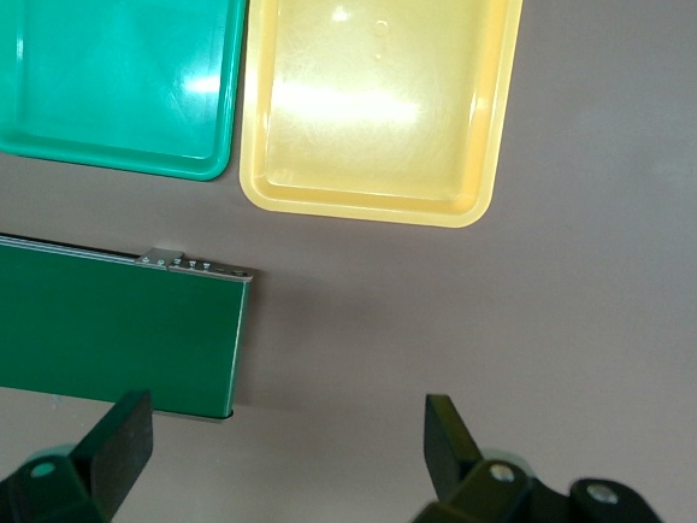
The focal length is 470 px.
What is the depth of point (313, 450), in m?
0.567
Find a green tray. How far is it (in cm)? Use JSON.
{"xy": [112, 40], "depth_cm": 47.8}
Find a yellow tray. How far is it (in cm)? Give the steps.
Location: (383, 43)
Opposite edges: (246, 67), (506, 87)
Span in pixels = sqrt((506 - 246)^2 + (87 - 67)^2) = 261 px
True span: about 26.2 cm
Depth = focal length * true span / span in pixels = 470 * 26.2 / 261 = 47.2 cm
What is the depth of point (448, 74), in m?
0.491
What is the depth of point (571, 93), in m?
0.496
